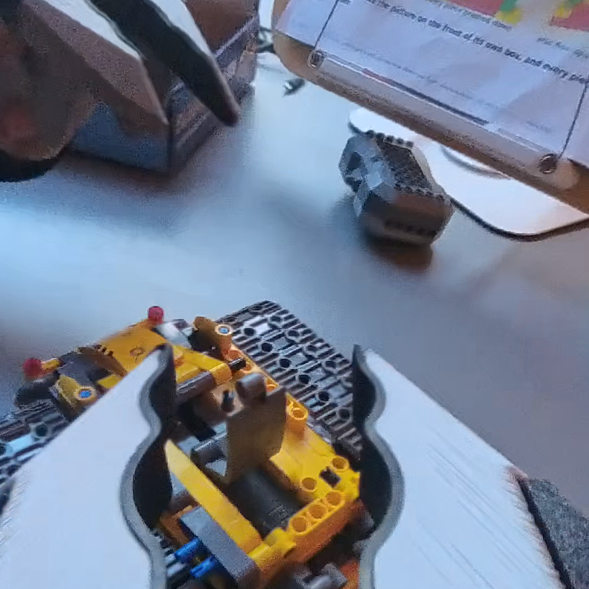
Give the 3D distance separating pixel 130,461 and the tabletop at 522,384.
29.2 centimetres

Pixel 85,373 from pixel 350,347, distance?
16.8 centimetres

Quick check: how far is pixel 272,420 from pixel 200,306?
18.1 centimetres

Could you check which is nearer to the camera, pixel 85,373 or pixel 350,347?
pixel 85,373

distance camera the tabletop at 522,384
34.0 centimetres

is pixel 130,461 closer than 4 centimetres to the camera
Yes or no?
no

Checking: how far is pixel 272,420 from my camera right now?
18.5 centimetres

